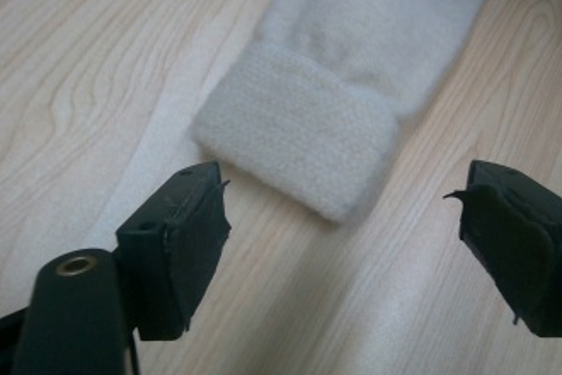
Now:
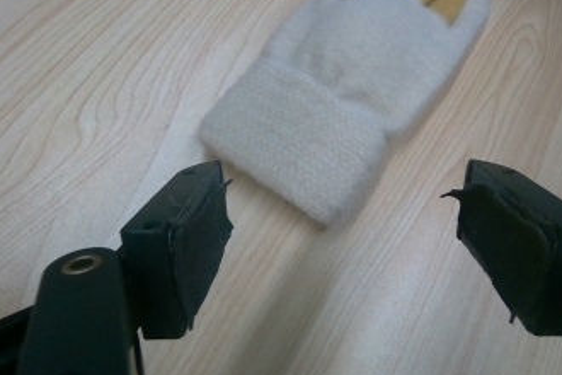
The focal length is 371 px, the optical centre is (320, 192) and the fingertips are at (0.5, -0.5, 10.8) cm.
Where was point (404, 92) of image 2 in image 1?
[414, 71]
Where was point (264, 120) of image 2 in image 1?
[264, 113]
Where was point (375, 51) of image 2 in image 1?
[380, 27]
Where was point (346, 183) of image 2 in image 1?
[360, 176]
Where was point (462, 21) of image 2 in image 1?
out of view
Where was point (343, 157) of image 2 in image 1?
[354, 148]
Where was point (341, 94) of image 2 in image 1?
[347, 77]
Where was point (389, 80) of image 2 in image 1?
[397, 59]
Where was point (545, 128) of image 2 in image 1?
out of view
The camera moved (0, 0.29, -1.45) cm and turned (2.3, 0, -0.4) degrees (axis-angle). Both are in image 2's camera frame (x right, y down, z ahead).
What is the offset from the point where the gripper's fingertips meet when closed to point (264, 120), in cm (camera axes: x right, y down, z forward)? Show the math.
Match in image 1: (264, 113)
Lens distortion: small
Without the rotation = (264, 113) rotated by (-2.3, 0, 0.4) degrees = (265, 128)
Shift in y = 128 - 120 = 8 px, too small to triangulate
Depth by eye ≈ 16.0 cm
Right of the camera = (x - centre x) · depth / focal length = (264 - 320) · 16.0 / 371 = -2.4 cm
Down from the camera = (y - centre y) · depth / focal length = (120 - 192) · 16.0 / 371 = -3.1 cm
Offset = (right, down, depth) - fingertips = (-2.4, -3.1, 16.0) - (0.5, -0.5, 10.8) = (-2.9, -2.6, 5.2) cm
Is that point where the fingertips would close? no
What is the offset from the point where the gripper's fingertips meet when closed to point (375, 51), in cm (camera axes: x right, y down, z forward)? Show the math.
Match in image 1: (380, 27)
Lens distortion: small
Without the rotation = (380, 27) rotated by (-2.3, 0, 0.4) degrees = (380, 45)
Shift in y = 45 - 51 = -6 px, too small to triangulate
Depth by eye ≈ 17.5 cm
Right of the camera = (x - centre x) · depth / focal length = (375 - 320) · 17.5 / 371 = 2.6 cm
Down from the camera = (y - centre y) · depth / focal length = (51 - 192) · 17.5 / 371 = -6.7 cm
Offset = (right, down, depth) - fingertips = (2.6, -6.7, 17.5) - (0.5, -0.5, 10.8) = (2.1, -6.2, 6.7) cm
Is that point where the fingertips would close? no
